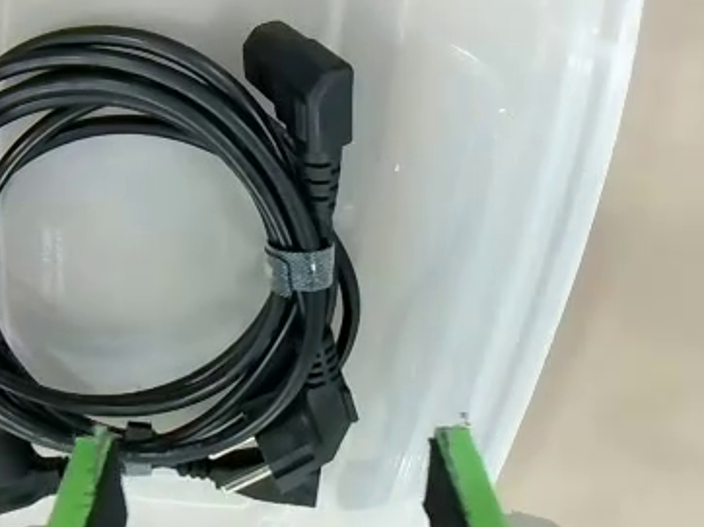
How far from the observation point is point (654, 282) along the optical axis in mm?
302

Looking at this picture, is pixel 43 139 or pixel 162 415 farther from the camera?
pixel 162 415

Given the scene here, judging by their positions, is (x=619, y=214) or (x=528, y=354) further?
(x=619, y=214)

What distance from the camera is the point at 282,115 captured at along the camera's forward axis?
0.204 m

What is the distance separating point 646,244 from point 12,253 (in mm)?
259

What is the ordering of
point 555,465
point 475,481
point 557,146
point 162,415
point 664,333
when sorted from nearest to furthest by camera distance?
point 475,481, point 557,146, point 162,415, point 664,333, point 555,465

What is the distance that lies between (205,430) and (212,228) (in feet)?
0.238

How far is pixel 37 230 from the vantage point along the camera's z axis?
0.777 ft

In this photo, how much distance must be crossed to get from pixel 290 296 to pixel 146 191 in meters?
0.065

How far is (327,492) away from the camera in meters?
0.320

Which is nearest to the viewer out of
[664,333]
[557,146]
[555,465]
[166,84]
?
[557,146]

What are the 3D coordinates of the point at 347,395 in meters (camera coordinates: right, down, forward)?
(-0.001, 0.048, 0.252)

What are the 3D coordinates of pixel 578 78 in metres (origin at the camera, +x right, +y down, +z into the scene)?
(0.049, -0.040, 0.143)

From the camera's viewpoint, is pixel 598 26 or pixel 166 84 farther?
pixel 166 84

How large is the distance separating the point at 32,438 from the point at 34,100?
0.128 metres

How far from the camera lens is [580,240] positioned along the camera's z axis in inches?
6.12

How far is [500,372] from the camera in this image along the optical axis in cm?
17.2

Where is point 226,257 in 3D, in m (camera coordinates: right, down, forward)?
(-0.046, -0.002, 0.254)

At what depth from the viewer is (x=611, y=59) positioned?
13.8 centimetres

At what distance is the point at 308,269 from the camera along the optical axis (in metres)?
0.215

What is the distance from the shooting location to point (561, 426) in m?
0.334

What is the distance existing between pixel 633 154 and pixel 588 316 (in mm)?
76

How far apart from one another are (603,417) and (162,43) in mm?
269
